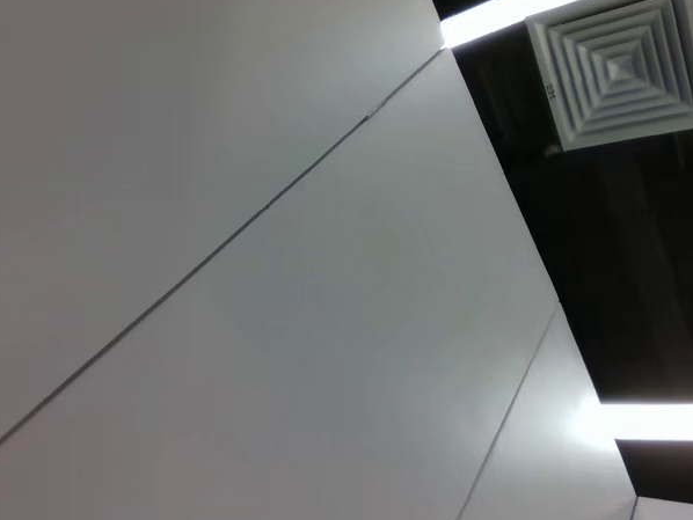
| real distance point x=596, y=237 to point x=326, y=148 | 1.94 meters |
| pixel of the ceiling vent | x=619, y=63 |
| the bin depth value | not in frame |
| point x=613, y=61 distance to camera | 1.71 meters |
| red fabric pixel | not visible |
